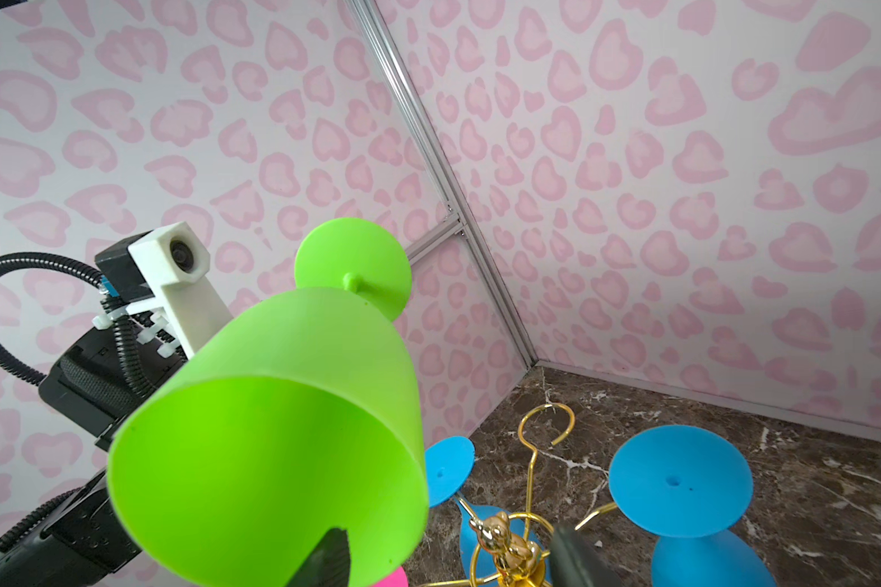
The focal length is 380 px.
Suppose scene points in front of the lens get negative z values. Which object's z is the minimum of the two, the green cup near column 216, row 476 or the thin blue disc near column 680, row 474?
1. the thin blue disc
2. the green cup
1
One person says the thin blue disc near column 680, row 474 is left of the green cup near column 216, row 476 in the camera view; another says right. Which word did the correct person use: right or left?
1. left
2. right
2
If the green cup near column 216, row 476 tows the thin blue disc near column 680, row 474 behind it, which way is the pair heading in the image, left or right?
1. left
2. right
1
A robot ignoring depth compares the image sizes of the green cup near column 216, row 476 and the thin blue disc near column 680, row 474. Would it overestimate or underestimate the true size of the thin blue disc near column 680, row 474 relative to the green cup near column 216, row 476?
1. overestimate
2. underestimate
2
